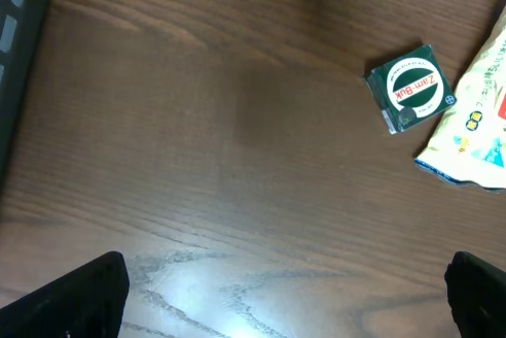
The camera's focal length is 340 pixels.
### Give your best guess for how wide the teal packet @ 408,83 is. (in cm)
6.6 cm

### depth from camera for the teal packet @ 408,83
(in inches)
12.0 in

